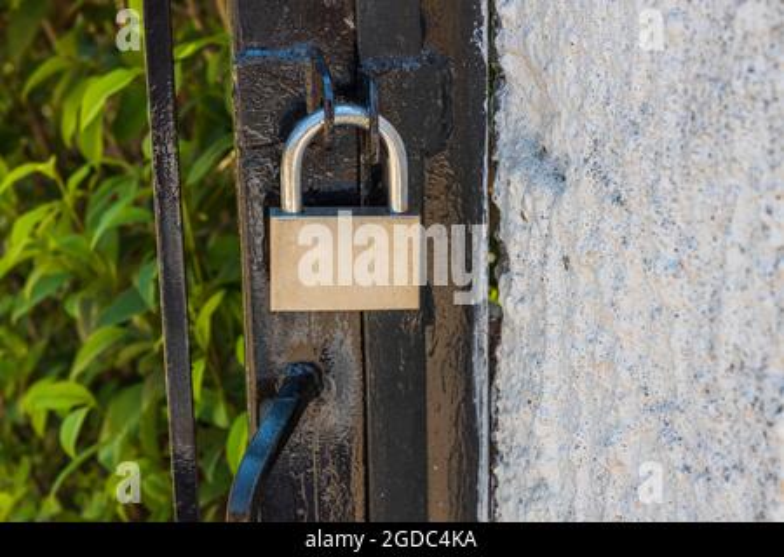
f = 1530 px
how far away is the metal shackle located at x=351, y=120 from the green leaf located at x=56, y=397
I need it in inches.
13.0

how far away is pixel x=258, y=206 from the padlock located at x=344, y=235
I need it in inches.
2.2

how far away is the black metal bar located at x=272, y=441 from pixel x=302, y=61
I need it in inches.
6.2

